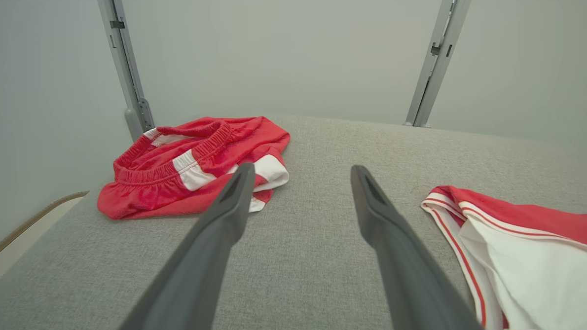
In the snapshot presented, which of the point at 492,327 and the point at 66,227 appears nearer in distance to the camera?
the point at 492,327

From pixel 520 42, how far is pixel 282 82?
2.393ft

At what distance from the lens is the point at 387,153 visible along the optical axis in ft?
1.230

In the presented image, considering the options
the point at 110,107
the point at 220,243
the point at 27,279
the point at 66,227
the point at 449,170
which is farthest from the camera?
the point at 110,107

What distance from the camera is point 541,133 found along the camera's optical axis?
818 mm

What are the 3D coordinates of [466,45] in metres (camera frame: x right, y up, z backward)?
(0.521, 0.359, -0.699)

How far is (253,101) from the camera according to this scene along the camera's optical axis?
0.859 m

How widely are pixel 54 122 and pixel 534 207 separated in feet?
2.888

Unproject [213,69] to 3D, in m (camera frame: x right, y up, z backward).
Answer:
(-0.270, 0.323, -0.810)

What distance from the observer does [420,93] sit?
0.796 metres

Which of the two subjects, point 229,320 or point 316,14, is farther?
point 316,14

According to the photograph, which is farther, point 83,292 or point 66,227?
point 66,227

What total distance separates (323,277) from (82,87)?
74.5cm

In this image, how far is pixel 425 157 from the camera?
36.8cm

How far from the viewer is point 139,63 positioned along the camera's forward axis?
81.8 cm

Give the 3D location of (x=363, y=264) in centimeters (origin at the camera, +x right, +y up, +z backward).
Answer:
(6.3, -9.0, -22.0)

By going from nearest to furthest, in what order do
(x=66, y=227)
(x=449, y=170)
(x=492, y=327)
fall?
(x=492, y=327), (x=66, y=227), (x=449, y=170)

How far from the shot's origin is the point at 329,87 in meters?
0.810

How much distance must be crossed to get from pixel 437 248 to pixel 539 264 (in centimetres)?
8.3

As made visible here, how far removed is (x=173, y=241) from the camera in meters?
0.231

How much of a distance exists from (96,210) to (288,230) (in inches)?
8.60

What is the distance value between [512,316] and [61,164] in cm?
82.1

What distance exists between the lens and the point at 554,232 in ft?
0.761
